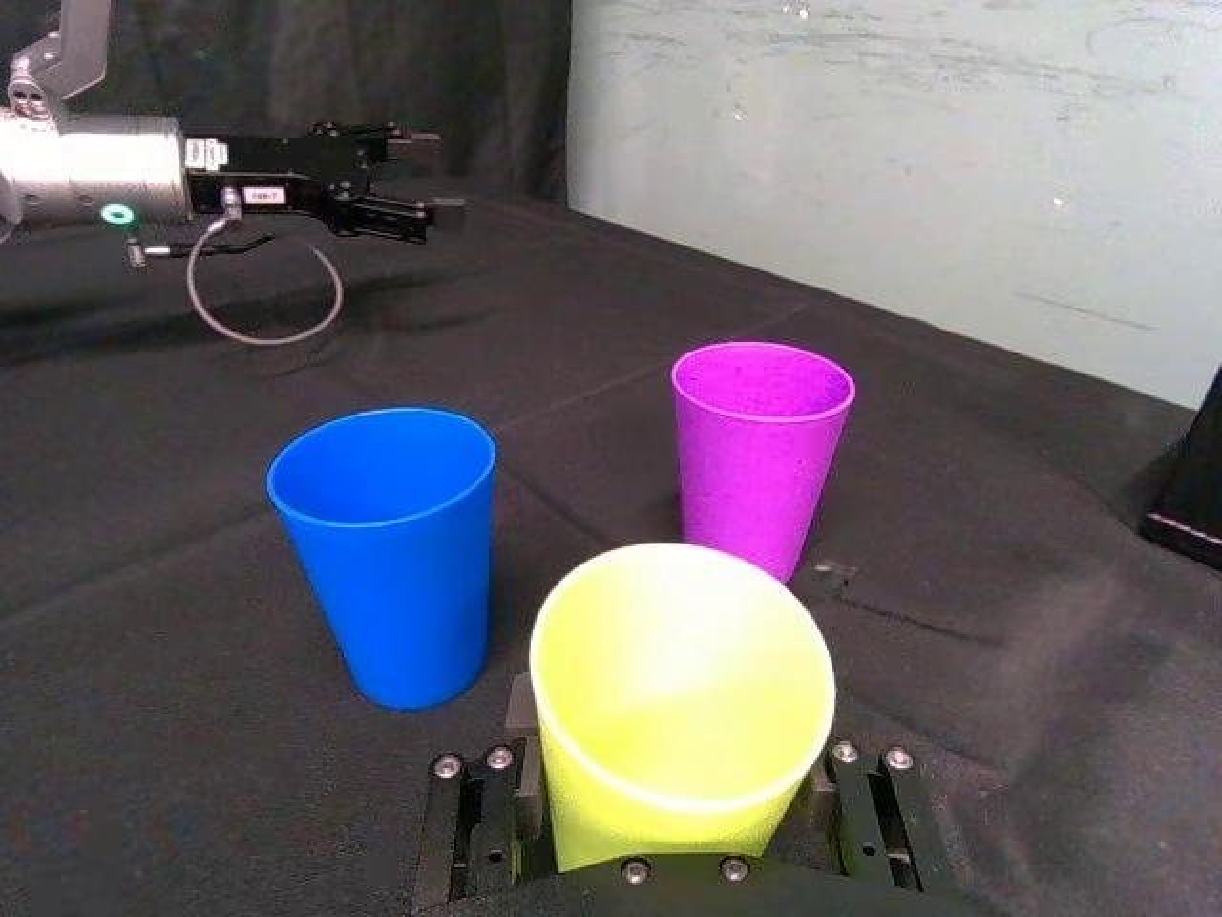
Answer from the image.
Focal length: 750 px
**the blue cup seen at 379,495 how wide
Roughly is fine.**
Roughly 53 mm

**Report the point-to-point distance between the purple cup seen at 760,400 and the blue cup seen at 379,495. Roughly is fine.**
Roughly 152 mm

**Say which is more distant from the camera: the blue cup seen at 379,495 or the purple cup seen at 760,400.**
The purple cup

**Can you estimate how long the blue cup seen at 379,495 is? Roughly is fine.**
Roughly 94 mm

